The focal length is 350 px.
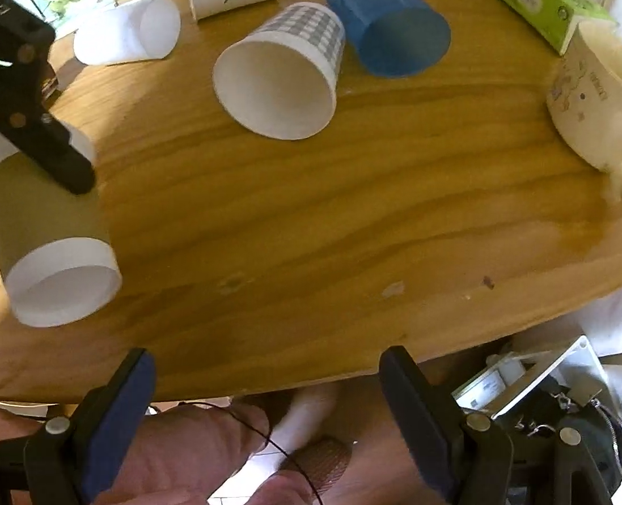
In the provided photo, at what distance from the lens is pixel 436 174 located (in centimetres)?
19.9

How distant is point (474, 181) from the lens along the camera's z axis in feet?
0.643

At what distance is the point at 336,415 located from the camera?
2.637 ft

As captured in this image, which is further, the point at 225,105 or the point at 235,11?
the point at 235,11

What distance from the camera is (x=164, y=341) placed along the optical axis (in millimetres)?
171

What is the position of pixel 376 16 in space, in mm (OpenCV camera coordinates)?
(46, -147, 181)

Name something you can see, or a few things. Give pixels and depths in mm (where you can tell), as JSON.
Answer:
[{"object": "white cup", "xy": [131, 32], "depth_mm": 215}, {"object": "wooden table", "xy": [321, 227], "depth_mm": 189}, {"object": "blue cup", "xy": [389, 23], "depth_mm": 185}, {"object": "cream mug", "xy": [610, 108]}, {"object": "checked paper cup", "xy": [281, 74], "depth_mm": 172}]

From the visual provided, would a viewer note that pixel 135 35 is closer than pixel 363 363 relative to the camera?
No

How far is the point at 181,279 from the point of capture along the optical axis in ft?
0.600

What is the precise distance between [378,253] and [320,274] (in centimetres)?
3.3

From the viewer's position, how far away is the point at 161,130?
8.85 inches

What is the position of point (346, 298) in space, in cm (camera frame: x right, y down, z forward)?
(1.8, 2.3, 17.5)

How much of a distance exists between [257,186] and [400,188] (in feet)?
0.273

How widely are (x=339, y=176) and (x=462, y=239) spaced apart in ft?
0.259

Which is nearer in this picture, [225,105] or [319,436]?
[225,105]

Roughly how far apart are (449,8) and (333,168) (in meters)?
0.248

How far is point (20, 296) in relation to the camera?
9.6cm

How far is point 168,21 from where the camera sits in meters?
0.243
